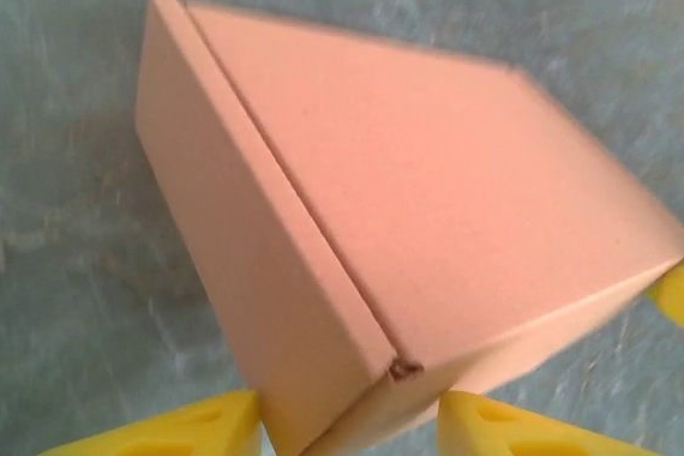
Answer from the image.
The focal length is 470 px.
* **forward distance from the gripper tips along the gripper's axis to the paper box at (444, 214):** 22 millimeters
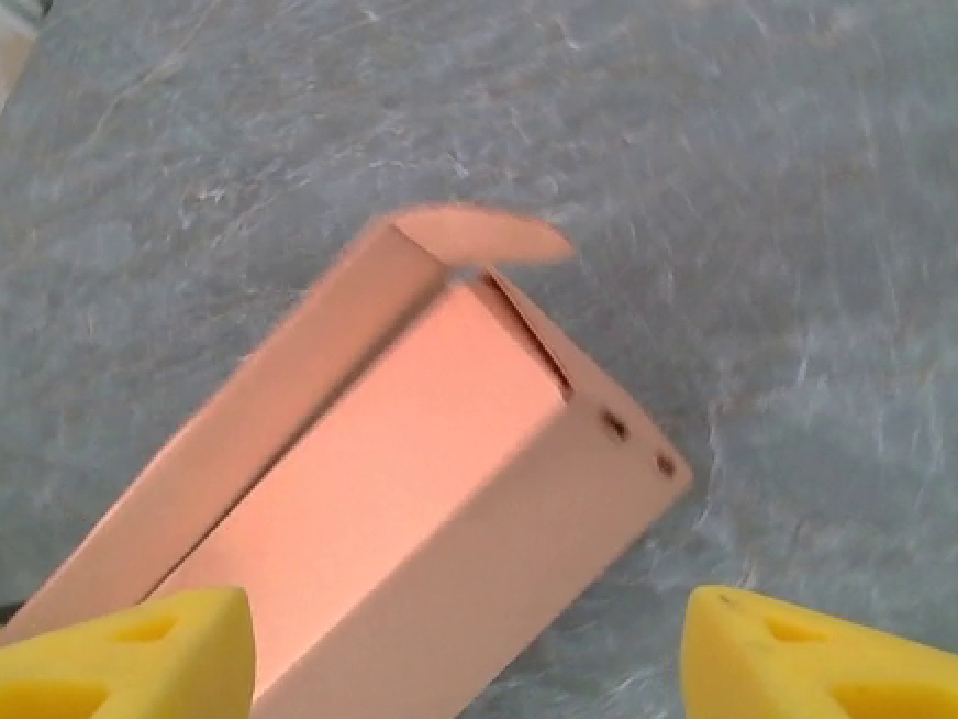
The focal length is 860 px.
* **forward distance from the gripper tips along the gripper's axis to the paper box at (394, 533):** 80 millimeters
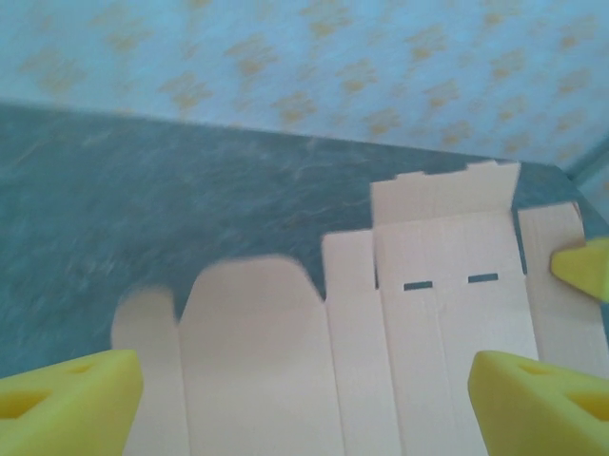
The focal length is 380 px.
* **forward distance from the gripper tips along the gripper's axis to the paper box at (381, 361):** 124 millimeters
